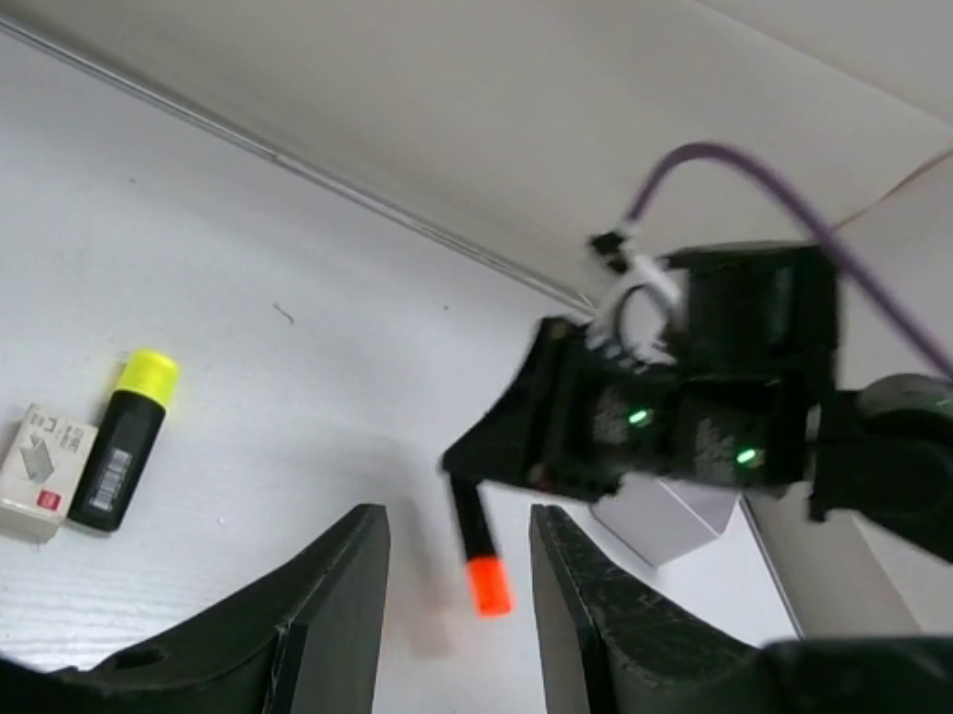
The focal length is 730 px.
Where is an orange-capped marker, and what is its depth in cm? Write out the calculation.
Location: (486, 571)
Opposite edges: (483, 556), (497, 616)
Size in the image = √((497 - 483)² + (616 - 556)²) = 62 px
Actual size ≈ 3.7 cm
Depth = focal length · actual size / size in the image = 730 · 3.7 / 62 = 43.6 cm
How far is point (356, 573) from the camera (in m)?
0.113
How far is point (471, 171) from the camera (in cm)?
69.2
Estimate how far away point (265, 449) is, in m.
0.428
